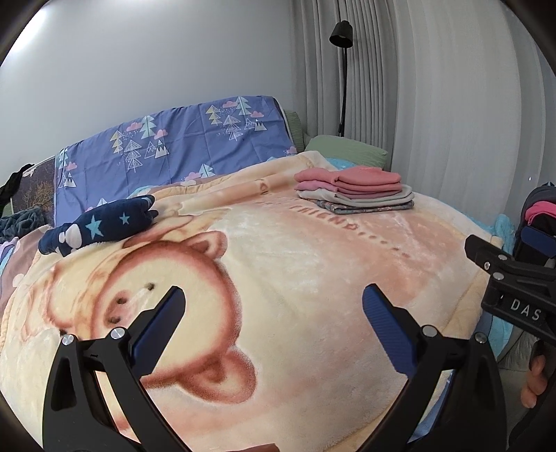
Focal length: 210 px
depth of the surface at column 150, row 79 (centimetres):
93
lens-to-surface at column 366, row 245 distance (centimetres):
33
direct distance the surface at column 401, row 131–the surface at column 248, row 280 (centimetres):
110
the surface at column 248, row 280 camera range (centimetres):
30
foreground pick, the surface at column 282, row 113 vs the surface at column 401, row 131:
surface at column 401, row 131
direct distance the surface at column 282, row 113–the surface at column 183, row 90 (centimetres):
68
